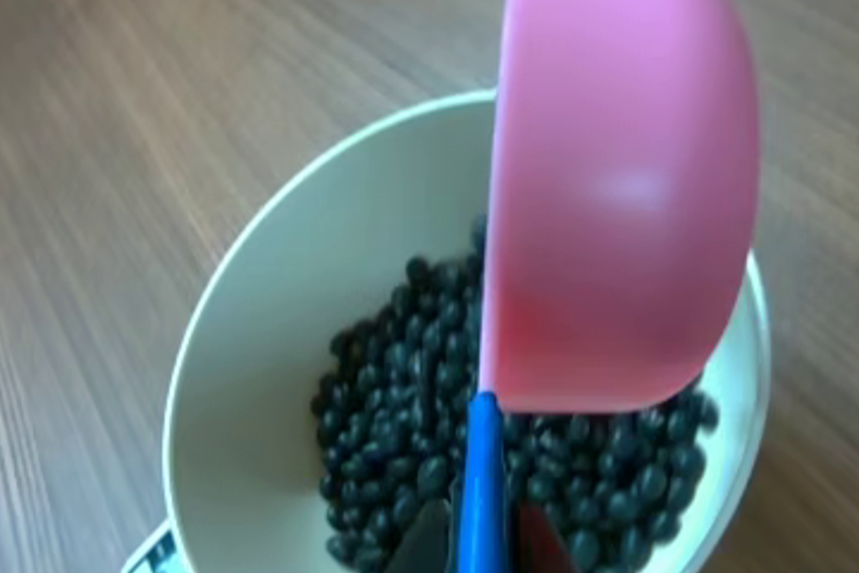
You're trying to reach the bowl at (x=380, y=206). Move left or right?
Left.
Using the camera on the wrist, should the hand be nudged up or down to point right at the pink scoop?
Up.
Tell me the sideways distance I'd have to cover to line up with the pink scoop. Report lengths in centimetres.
Right by 1.8 cm.
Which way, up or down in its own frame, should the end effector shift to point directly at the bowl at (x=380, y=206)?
Down.
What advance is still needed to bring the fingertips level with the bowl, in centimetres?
Approximately 17.4 cm.
